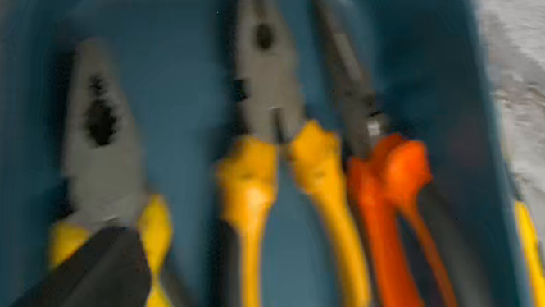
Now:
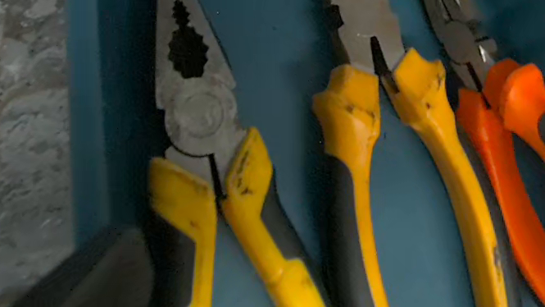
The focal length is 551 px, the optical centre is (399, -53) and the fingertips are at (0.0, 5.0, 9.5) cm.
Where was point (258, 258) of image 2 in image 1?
out of view
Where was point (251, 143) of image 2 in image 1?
[154, 208]
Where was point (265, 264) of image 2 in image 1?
out of view
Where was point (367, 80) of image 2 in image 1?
[266, 150]
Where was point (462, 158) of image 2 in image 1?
[347, 222]
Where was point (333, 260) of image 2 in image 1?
out of view
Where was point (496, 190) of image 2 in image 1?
[374, 251]
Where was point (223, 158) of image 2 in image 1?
[126, 221]
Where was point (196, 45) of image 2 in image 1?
[109, 115]
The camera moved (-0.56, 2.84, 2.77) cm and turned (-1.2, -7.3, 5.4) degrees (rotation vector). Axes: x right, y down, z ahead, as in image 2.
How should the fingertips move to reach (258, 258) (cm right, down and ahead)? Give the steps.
In image 1: out of view, so can't triangulate
Depth by eye ≈ 15.7 cm
Right of the camera ≈ -4.0 cm
Down from the camera ≈ 8.3 cm
From the fingertips = (right, down, depth) - fingertips = (-4.0, 8.3, 15.7) - (0.0, 5.0, 9.5) = (-4.0, 3.3, 6.2) cm
Between the fingers? no
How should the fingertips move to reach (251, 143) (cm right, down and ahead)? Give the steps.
In image 1: (154, 208)
Lens distortion: small, but non-square pixels can throw off triangulation
Depth by eye ≈ 16.4 cm
Right of the camera ≈ -4.4 cm
Down from the camera ≈ 5.5 cm
From the fingertips = (right, down, depth) - fingertips = (-4.4, 5.5, 16.4) - (0.0, 5.0, 9.5) = (-4.4, 0.5, 6.9) cm
Between the fingers? no
